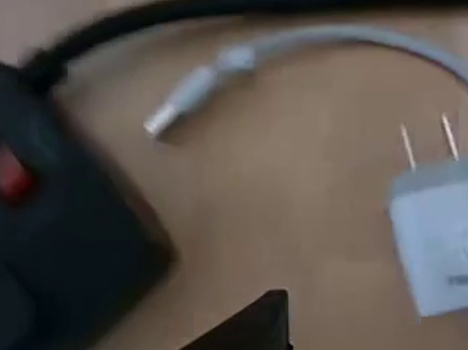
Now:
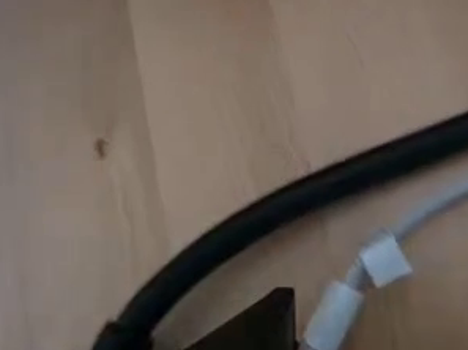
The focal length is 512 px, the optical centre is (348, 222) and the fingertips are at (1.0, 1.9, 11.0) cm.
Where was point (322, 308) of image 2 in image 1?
[187, 78]
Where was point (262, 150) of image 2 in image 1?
out of view
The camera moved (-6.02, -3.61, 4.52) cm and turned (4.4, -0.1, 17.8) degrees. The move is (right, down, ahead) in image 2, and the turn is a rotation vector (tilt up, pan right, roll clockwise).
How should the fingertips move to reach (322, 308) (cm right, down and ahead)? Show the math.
Match in image 1: (187, 78)
Lens distortion: small
Without the rotation = (187, 78) rotated by (-4.4, 0.1, -17.8) degrees = (161, 174)
Parallax in x = 161 - 322 = -161 px
Pixels from centre = 161 - 348 = -187 px
Depth = (focal length * move right - pixels from centre * move ahead) / parallax = (512 * (-6.02) - (-187) * 4.52) / (-161) = (-3082.24 - (-845.24)) / (-161) = -2237 / (-161) = 13.9 cm
Right of the camera = (x - centre x) * depth / focal length = (322 - 348) * 13.9 / 512 = -0.7 cm
Down from the camera = (y - centre y) * depth / focal length = (308 - 222) * 13.9 / 512 = 2.3 cm
From the fingertips = (right, down, depth) - fingertips = (-0.7, 2.3, 13.9) - (1.0, 1.9, 11.0) = (-1.7, 0.4, 2.9) cm
Between the fingers? no
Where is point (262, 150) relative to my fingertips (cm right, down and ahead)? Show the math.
Match in image 1: out of view, so can't triangulate
Depth: about 15.0 cm
Right of the camera = (x - centre x) * depth / focal length = (262 - 348) * 15.0 / 512 = -2.5 cm
Down from the camera = (y - centre y) * depth / focal length = (150 - 222) * 15.0 / 512 = -2.1 cm
From the fingertips = (right, down, depth) - fingertips = (-2.5, -2.1, 15.0) - (1.0, 1.9, 11.0) = (-3.5, -4.0, 4.0) cm
Between the fingers? no
